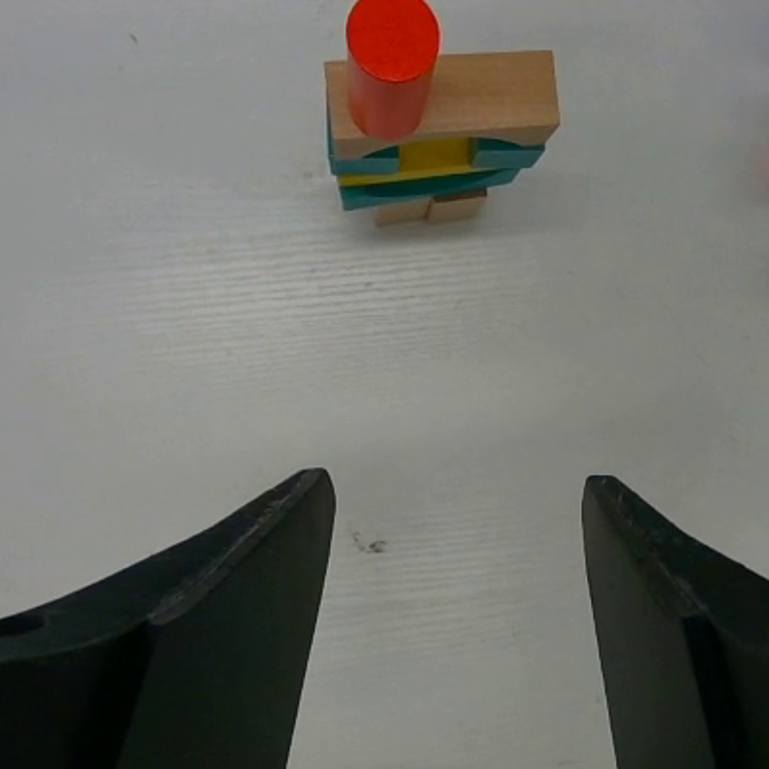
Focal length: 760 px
Operator: how far forward must the claw go to be level with the wood block tower
Robot: The wood block tower: 13.8 cm.
Operator: gripper to the wood block tower: go left or go right?
Robot: The wood block tower? left.
Operator: Determine how far the end effector tips are from the red cylinder at pixel (391, 24).
Robot: Approximately 12.0 cm.
